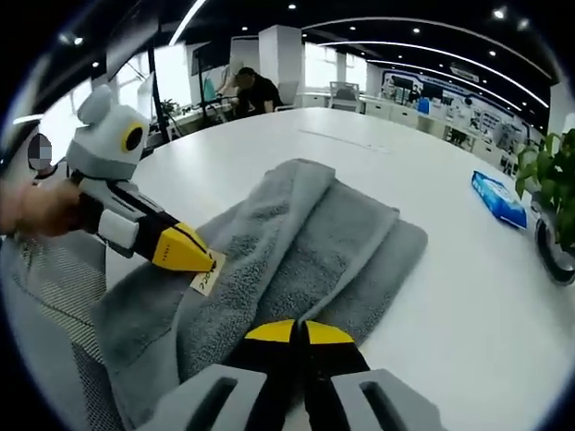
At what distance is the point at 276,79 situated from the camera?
3.411 meters

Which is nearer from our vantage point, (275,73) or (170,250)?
(170,250)

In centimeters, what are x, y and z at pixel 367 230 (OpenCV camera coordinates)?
(8.0, 1.4, 18.4)

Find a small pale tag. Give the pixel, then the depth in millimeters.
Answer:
(206,277), 140 millimeters

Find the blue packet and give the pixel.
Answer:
(500, 199)

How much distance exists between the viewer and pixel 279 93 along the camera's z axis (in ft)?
7.103

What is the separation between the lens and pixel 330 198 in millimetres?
223

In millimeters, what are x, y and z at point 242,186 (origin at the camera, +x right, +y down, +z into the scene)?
(-71, -46, 300)

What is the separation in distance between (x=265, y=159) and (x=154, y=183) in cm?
25.6

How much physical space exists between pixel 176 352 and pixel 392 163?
1.499 feet

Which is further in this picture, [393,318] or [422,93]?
[422,93]

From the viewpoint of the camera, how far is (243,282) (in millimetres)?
133

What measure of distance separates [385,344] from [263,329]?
93 millimetres

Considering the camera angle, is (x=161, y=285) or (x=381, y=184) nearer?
(x=161, y=285)

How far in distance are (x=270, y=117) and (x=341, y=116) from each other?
34.7cm

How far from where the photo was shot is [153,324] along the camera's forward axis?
0.114 meters

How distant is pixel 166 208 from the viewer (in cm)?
27.0

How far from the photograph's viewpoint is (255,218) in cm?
19.2

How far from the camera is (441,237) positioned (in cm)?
18.8
